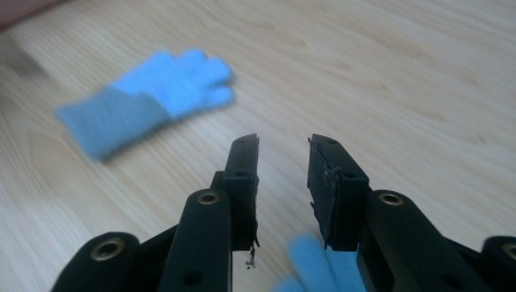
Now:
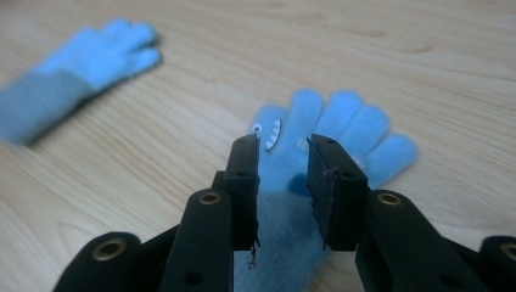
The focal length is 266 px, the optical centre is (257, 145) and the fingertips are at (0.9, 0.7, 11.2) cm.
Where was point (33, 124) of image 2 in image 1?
[113, 141]
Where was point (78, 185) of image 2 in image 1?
[146, 209]
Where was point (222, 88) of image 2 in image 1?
[290, 140]
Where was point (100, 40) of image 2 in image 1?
[178, 69]
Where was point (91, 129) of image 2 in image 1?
[163, 156]
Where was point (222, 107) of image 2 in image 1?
[289, 159]
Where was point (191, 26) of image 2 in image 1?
[264, 71]
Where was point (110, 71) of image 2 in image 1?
[186, 101]
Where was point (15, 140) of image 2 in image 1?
[94, 154]
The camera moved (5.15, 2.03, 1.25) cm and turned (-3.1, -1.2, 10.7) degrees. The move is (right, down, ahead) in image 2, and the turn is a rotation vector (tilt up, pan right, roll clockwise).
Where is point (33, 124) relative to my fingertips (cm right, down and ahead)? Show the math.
In image 1: (113, 141)
Lens distortion: small
With the camera's turn undone = (113, 141) rotated by (3.1, 1.2, -10.7) degrees = (121, 153)
Parallax in x = 121 − 33 = 88 px
Pixels from centre = 121 − 257 = -136 px
Depth = (focal length × move right − pixels from centre × move ahead) / parallax = (266 × 5.15 − (-136) × 1.25) / 88 = (1369.9 − (-170)) / 88 = 1539.9 / 88 = 17.5 cm
Right of the camera ≈ -14.9 cm
Down from the camera ≈ -1.4 cm
Offset = (right, down, depth) − fingertips = (-14.9, -1.4, 17.5) − (0.9, 0.7, 11.2) = (-15.8, -2.1, 6.3) cm
Would closing now pinch that exact spot? no
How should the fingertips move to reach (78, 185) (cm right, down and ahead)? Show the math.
In image 1: (146, 209)
Lens distortion: small
With the camera's turn undone = (146, 209) rotated by (3.1, 1.2, -10.7) degrees = (166, 212)
Parallax in x = 166 − 78 = 88 px
Pixels from centre = 166 − 257 = -91 px
Depth = (focal length × move right − pixels from centre × move ahead) / parallax = (266 × 5.15 − (-91) × 1.25) / 88 = (1369.9 − (-113.75)) / 88 = 1483.65 / 88 = 16.9 cm
Right of the camera ≈ -11.6 cm
Down from the camera ≈ 2.6 cm
Offset = (right, down, depth) − fingertips = (-11.6, 2.6, 16.9) − (0.9, 0.7, 11.2) = (-12.5, 1.9, 5.7) cm
Would closing now pinch that exact spot? no
